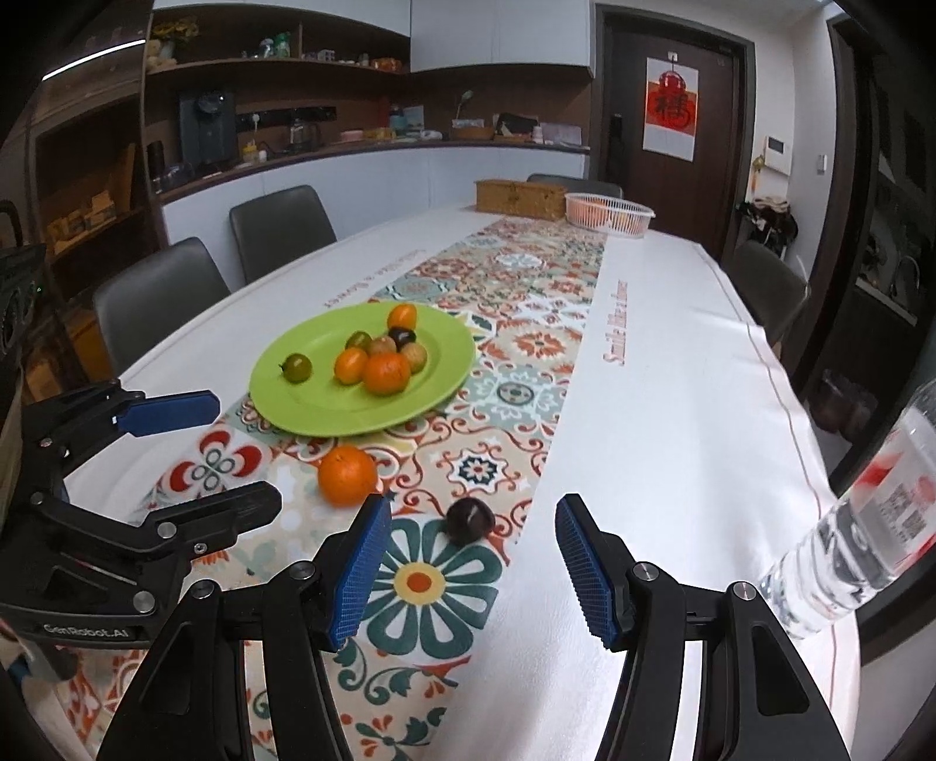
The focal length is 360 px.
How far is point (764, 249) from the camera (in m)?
0.530
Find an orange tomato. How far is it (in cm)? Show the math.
Location: (352, 360)
Edges: (343, 384), (355, 347)
Apparent size = √((355 - 343)² + (384 - 347)²) = 39 px
Physical size ≈ 3.4 cm
Distance from the camera = focal length · physical size / apparent size = 360 · 3.4 / 39 = 31.4 cm
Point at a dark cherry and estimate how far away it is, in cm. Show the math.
Location: (469, 518)
Edges: (447, 534), (488, 507)
Apparent size = √((488 - 447)² + (534 - 507)²) = 49 px
Physical size ≈ 2.9 cm
Distance from the camera = focal length · physical size / apparent size = 360 · 2.9 / 49 = 21.3 cm
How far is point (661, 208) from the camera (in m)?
1.832
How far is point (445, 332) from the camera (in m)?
0.364
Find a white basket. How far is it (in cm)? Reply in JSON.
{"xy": [586, 209], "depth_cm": 84.1}
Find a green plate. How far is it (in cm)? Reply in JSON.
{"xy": [323, 408], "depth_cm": 28.9}
